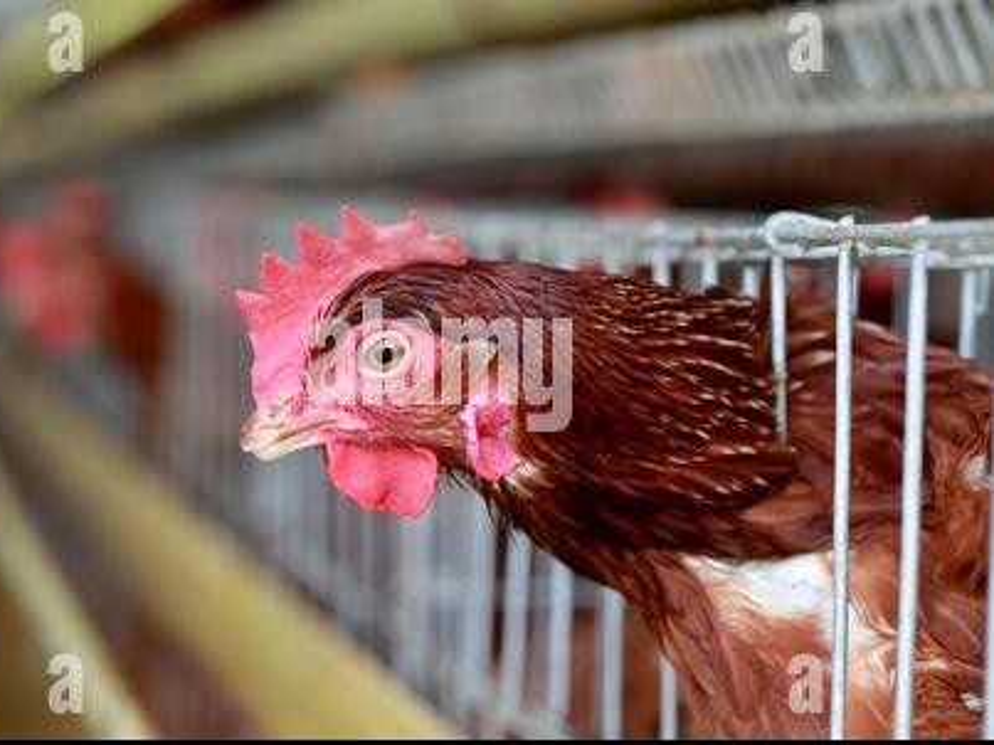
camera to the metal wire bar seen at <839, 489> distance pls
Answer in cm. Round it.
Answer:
68 cm
